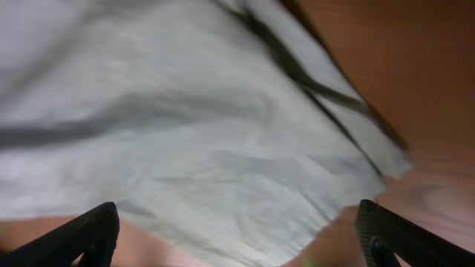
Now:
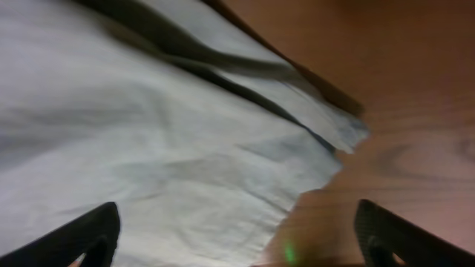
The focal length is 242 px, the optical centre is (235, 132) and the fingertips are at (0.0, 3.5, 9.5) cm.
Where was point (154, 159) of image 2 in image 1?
[242, 151]
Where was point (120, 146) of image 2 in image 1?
[223, 136]
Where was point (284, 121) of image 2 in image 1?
[350, 143]
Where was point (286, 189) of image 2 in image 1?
[334, 200]
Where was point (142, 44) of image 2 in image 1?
[282, 66]
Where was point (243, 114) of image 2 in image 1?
[323, 131]
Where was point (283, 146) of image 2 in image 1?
[343, 163]
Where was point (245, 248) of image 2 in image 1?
[287, 245]
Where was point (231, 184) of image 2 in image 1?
[292, 186]
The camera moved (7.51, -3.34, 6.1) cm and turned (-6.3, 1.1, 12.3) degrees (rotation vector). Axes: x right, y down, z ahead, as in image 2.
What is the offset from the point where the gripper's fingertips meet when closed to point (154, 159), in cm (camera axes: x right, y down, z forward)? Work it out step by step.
Same point in image 1: (242, 151)
Lens distortion: small
With the camera's turn undone = (242, 151) rotated by (6.3, -1.1, -12.3) degrees = (238, 123)
Disparity in x = 238 - 154 = 84 px
Pixels from centre = 238 - 235 = 3 px
Depth = (focal length * move right - pixels from centre * move ahead) / disparity = (242 * 7.51 - 3 * 6.1) / 84 = (1817.42 - 18.3) / 84 = 1799.12 / 84 = 21.4 cm
Right of the camera = (x - centre x) * depth / focal length = (154 - 235) * 21.4 / 242 = -7.2 cm
Down from the camera = (y - centre y) * depth / focal length = (159 - 132) * 21.4 / 242 = 2.4 cm
From the fingertips = (right, down, depth) - fingertips = (-7.2, 2.4, 21.4) - (0.0, 3.5, 9.5) = (-7.2, -1.1, 11.9) cm
Between the fingers? no
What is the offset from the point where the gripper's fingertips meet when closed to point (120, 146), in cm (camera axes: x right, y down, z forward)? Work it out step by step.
Same point in image 1: (223, 136)
Lens distortion: small
With the camera's turn undone = (223, 136) rotated by (6.3, -1.1, -12.3) degrees = (217, 113)
Disparity in x = 217 - 120 = 97 px
Pixels from centre = 217 - 235 = -18 px
Depth = (focal length * move right - pixels from centre * move ahead) / disparity = (242 * 7.51 - (-18) * 6.1) / 97 = (1817.42 - (-109.8)) / 97 = 1927.22 / 97 = 19.9 cm
Right of the camera = (x - centre x) * depth / focal length = (120 - 235) * 19.9 / 242 = -9.5 cm
Down from the camera = (y - centre y) * depth / focal length = (146 - 132) * 19.9 / 242 = 1.2 cm
From the fingertips = (right, down, depth) - fingertips = (-9.5, 1.2, 19.9) - (0.0, 3.5, 9.5) = (-9.5, -2.3, 10.4) cm
Between the fingers? no
